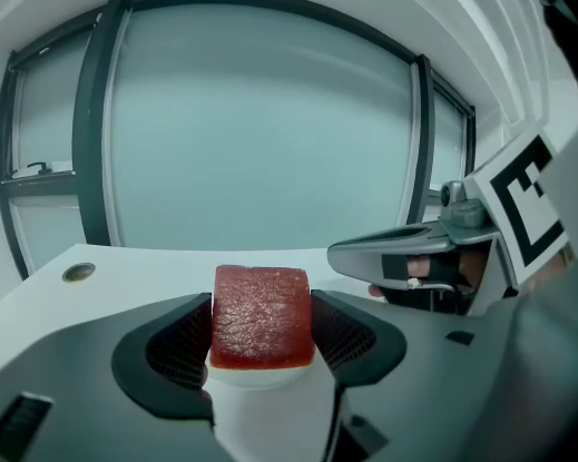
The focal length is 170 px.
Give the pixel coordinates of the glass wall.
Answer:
(252, 131)

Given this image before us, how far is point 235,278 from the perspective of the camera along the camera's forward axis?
97 millimetres

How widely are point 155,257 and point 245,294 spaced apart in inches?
12.14

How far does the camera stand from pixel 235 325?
0.282ft

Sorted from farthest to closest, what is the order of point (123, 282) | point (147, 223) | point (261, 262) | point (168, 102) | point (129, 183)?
point (147, 223)
point (129, 183)
point (168, 102)
point (261, 262)
point (123, 282)

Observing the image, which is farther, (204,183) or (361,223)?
(361,223)

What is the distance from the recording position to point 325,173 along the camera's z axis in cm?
75.6

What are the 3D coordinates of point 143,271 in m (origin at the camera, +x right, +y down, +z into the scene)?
(-0.262, 0.081, 0.238)

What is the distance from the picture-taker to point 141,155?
0.476 metres

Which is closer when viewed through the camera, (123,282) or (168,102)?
(123,282)

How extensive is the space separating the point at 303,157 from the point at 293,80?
0.342 meters

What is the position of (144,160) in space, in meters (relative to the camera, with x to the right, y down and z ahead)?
(-0.575, -0.276, 0.488)

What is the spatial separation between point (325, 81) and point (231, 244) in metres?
0.874

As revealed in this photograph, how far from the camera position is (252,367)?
0.257ft

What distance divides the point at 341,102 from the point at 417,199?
725 millimetres

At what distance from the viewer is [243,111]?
1.804ft

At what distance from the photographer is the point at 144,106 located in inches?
15.89

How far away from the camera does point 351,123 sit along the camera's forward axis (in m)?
0.702
